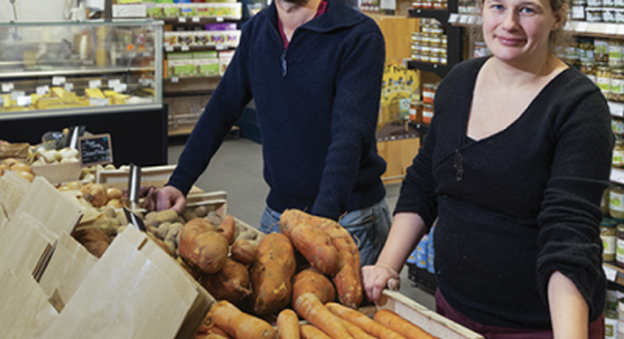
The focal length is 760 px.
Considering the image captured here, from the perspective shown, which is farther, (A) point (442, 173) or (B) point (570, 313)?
(A) point (442, 173)

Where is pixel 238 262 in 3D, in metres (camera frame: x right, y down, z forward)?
(-0.17, 0.21, 1.73)

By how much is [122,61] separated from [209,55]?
12.8ft

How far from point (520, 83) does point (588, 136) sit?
200mm

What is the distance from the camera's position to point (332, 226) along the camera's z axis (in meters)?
1.81

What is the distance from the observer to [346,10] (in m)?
2.20

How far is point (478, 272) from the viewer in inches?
66.2

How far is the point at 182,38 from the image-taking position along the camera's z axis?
927 cm

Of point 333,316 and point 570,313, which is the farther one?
point 333,316

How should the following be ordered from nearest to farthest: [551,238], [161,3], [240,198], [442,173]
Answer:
[551,238], [442,173], [240,198], [161,3]

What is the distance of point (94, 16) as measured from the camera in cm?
702

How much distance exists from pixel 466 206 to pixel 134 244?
0.92m

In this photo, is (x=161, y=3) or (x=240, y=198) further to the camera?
(x=161, y=3)

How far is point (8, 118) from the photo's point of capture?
4792mm

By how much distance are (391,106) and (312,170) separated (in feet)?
14.7

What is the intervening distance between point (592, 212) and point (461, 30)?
3.03m

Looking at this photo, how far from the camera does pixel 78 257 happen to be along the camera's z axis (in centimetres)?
121

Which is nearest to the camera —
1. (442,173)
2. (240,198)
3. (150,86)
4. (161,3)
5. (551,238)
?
(551,238)

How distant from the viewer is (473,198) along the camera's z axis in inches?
65.3

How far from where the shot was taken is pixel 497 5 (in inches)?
59.7

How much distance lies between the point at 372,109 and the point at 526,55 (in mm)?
652

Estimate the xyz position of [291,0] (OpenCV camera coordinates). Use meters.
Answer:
(-0.06, -0.47, 2.13)

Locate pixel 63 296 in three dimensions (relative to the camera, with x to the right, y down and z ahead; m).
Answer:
(-0.39, 0.20, 1.19)
